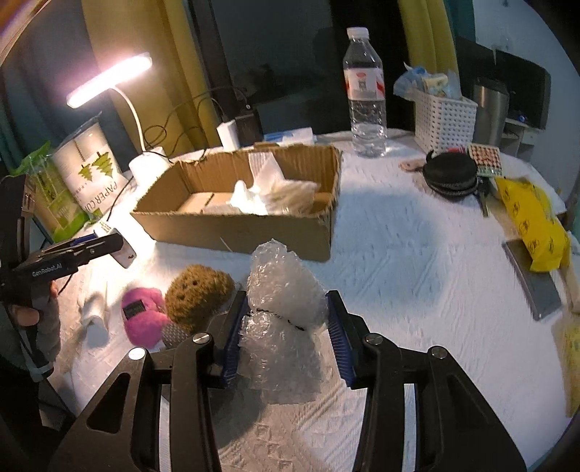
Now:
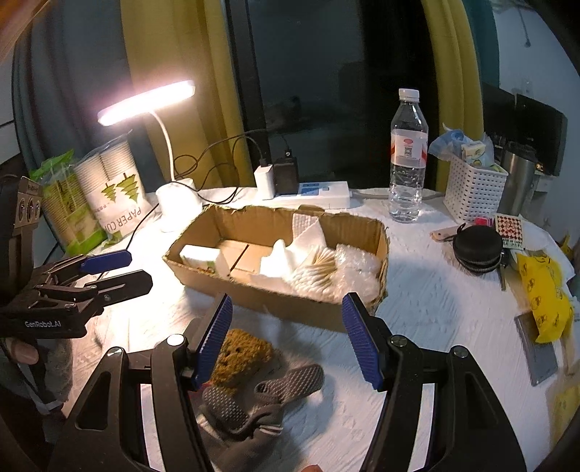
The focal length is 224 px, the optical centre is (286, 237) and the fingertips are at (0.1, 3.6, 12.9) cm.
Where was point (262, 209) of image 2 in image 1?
[221, 155]
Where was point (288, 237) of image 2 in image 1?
[248, 178]
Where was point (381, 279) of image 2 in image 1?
[332, 192]
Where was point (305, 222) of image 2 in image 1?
[261, 159]
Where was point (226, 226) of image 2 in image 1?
[191, 179]
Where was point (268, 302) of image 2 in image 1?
[224, 233]
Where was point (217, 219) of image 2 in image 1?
[183, 174]
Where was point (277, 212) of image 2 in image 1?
[235, 155]
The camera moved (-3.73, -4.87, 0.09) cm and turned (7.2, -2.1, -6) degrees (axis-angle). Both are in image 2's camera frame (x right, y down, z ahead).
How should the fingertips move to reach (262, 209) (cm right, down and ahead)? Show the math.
In image 1: (221, 155)
Lens distortion: too large to triangulate
Estimated depth: about 30.9 cm
Right of the camera = (x - centre x) * depth / focal length = (262 - 286) * 30.9 / 224 = -3.3 cm
Down from the camera = (y - centre y) * depth / focal length = (209 - 237) * 30.9 / 224 = -3.9 cm
Offset = (right, down, depth) - fingertips = (-3.3, -3.9, 30.9) - (0.1, 3.6, 12.9) = (-3.4, -7.5, 18.0) cm
Between the fingers? no
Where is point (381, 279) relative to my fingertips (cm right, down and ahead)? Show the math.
In image 1: (332, 192)
Lens distortion: too large to triangulate
Estimated depth: about 19.0 cm
Right of the camera: about 8.7 cm
Down from the camera: about 3.9 cm
Offset = (right, down, depth) - fingertips = (8.7, 3.9, 19.0) - (0.1, 3.6, 12.9) = (8.6, 0.3, 6.1) cm
Between the fingers? no
